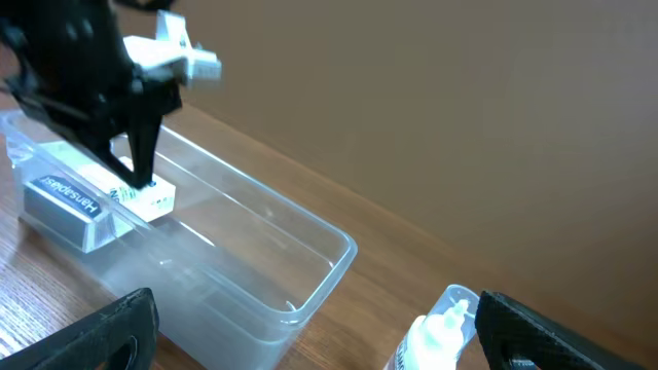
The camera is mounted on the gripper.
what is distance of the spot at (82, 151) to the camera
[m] About 0.23 meters
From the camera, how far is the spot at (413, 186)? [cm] About 61 centimeters
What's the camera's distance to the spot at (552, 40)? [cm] About 46 centimeters
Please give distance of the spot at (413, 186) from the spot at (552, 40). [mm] About 297 millimeters
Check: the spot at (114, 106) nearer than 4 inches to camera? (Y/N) N
